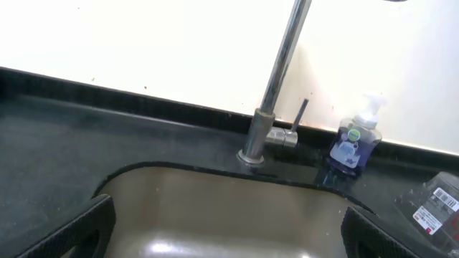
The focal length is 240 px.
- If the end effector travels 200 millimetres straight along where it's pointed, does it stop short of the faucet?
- Yes
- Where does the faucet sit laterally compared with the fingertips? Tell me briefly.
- 39 millimetres to the right, approximately.
